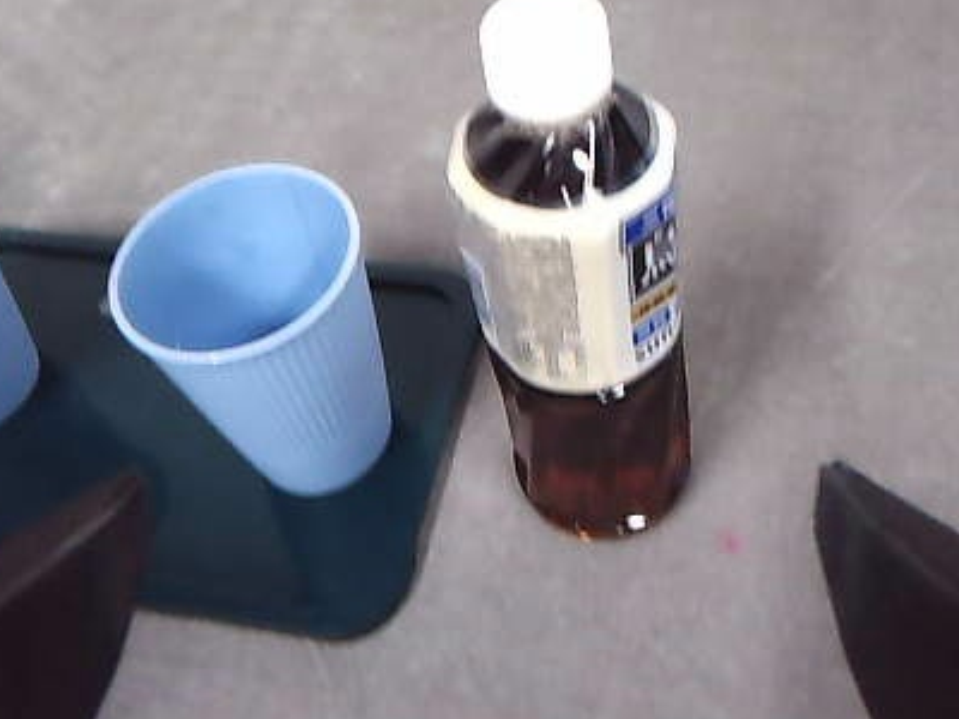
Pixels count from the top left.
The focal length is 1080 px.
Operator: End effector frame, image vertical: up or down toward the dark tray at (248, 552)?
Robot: down
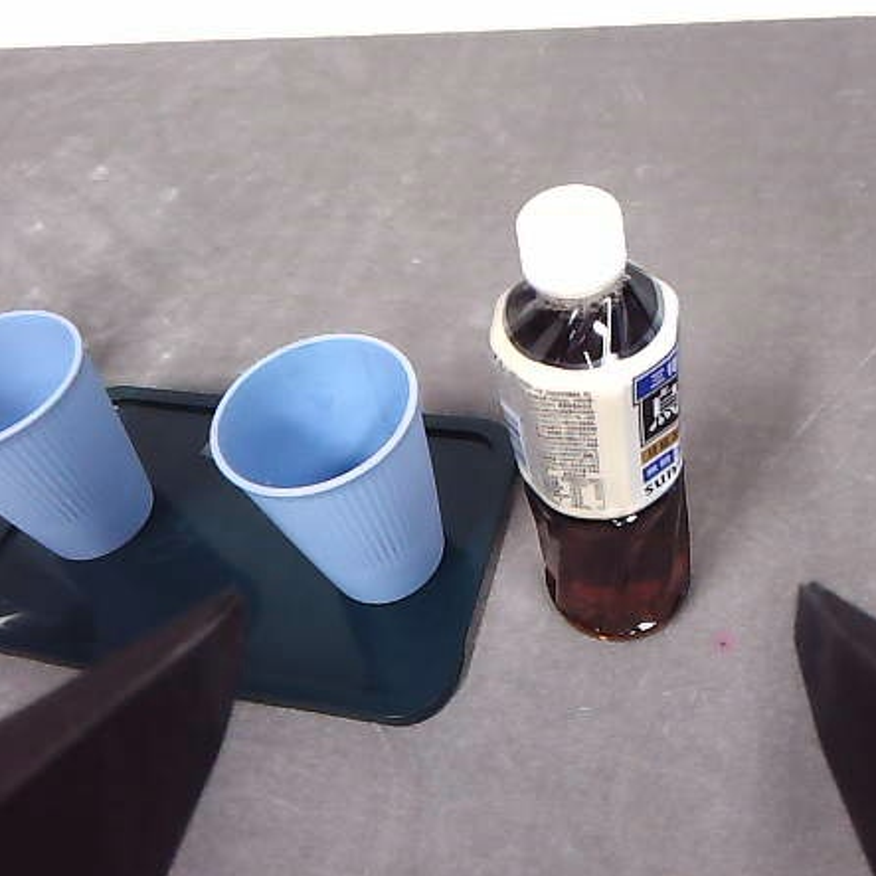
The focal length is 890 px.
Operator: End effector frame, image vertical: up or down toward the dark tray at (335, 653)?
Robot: down
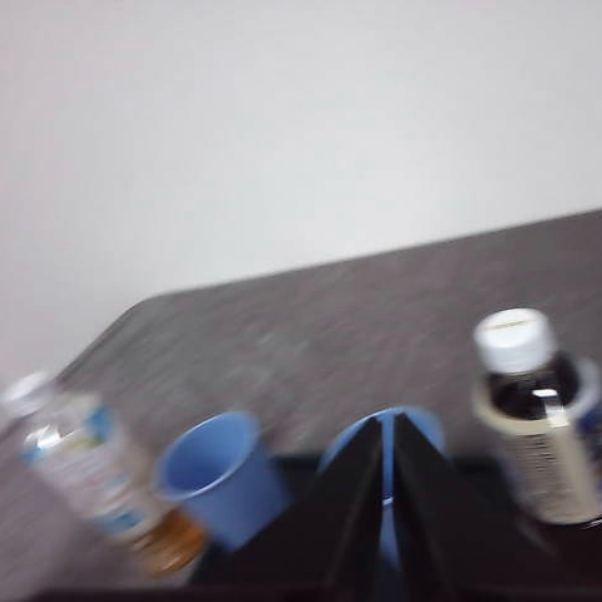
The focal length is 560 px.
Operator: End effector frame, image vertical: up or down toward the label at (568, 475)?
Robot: down
